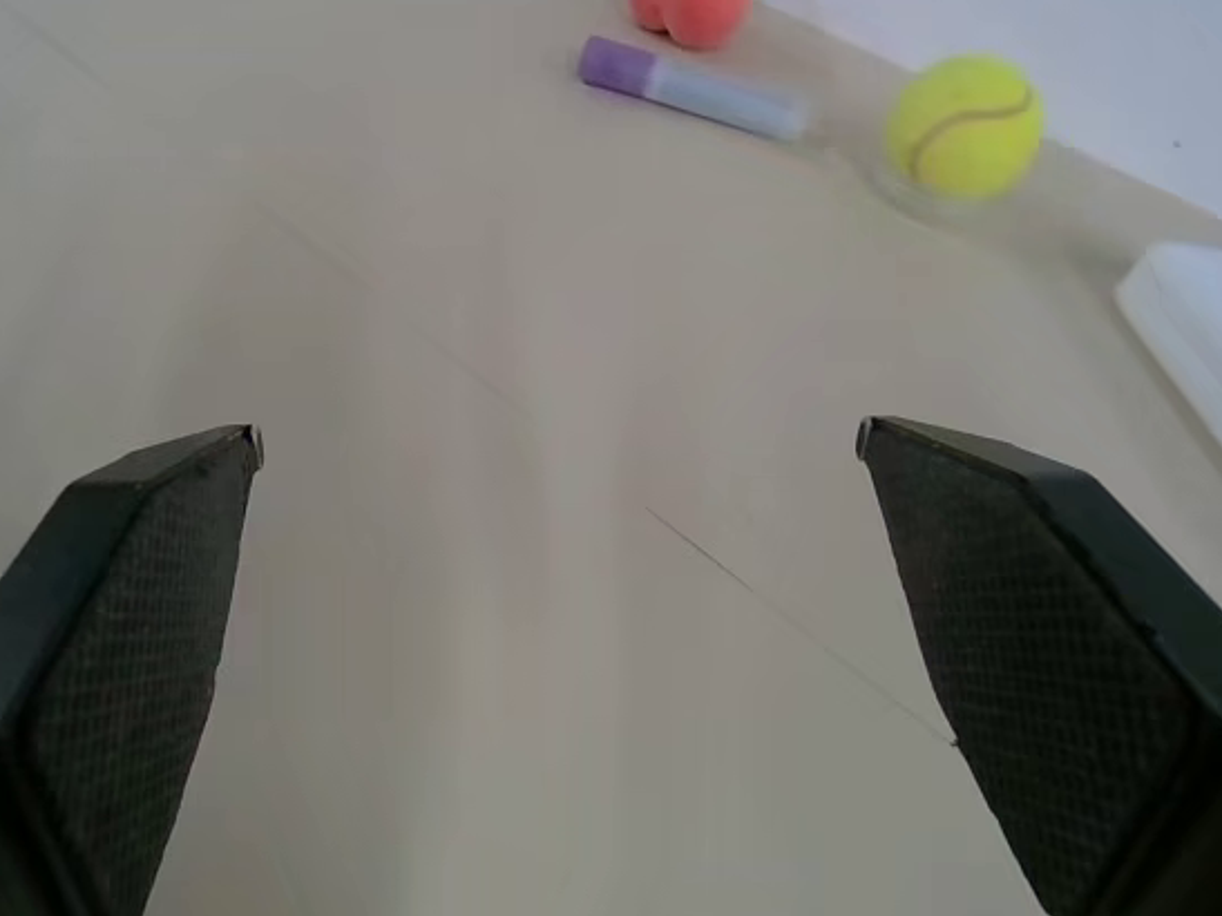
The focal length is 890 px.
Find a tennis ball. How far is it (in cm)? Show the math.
Location: (963, 123)
Edge pixels: (965, 54), (965, 199)
Size in pixels = 199 - 54 = 145 px
Actual size ~ 6.5 cm
Distance from the camera = focal length * actual size / size in pixels = 890 * 6.5 / 145 = 39.9 cm
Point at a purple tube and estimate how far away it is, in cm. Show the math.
Location: (695, 86)
Edge pixels: (579, 56), (808, 125)
Size in pixels = sqrt((808 - 579)**2 + (125 - 56)**2) = 239 px
Actual size ~ 11.6 cm
Distance from the camera = focal length * actual size / size in pixels = 890 * 11.6 / 239 = 43.2 cm
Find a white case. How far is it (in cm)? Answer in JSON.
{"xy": [1198, 309], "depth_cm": 36.0}
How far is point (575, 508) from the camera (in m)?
0.24
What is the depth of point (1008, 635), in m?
0.07
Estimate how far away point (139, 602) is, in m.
0.07
